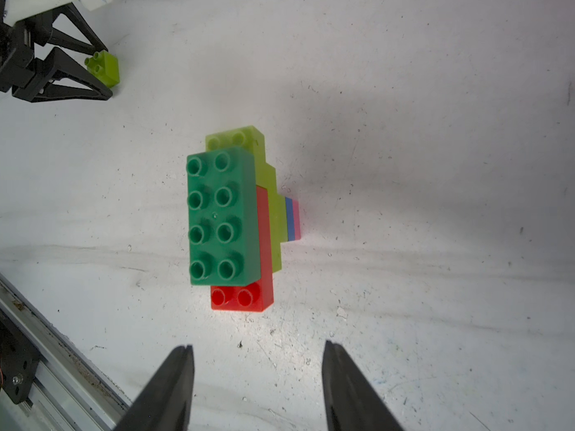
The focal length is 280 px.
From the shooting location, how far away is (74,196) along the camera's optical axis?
33.0cm

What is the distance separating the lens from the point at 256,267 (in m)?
0.14

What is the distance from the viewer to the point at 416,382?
215 millimetres

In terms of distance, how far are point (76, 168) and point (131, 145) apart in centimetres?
9.9

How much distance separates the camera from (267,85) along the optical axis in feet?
0.84

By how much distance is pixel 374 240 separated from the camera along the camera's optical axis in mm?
226

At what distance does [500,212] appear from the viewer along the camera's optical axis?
0.20 metres

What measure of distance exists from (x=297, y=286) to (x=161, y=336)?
0.16 m

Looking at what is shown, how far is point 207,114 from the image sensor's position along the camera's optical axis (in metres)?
0.28

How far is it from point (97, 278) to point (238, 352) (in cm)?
19.7

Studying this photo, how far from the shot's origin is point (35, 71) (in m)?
0.24

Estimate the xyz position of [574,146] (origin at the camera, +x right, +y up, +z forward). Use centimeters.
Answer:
(17.8, 4.1, 19.5)

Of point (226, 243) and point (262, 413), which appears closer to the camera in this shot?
point (226, 243)

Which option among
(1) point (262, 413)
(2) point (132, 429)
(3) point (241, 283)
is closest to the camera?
(2) point (132, 429)

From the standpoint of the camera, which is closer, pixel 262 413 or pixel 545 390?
pixel 545 390

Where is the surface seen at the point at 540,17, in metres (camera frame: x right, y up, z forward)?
(0.168, 0.124, 0.202)

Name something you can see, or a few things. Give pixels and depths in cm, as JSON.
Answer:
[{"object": "green toy block", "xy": [222, 216], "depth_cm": 13.6}]

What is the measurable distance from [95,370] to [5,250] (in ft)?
0.78
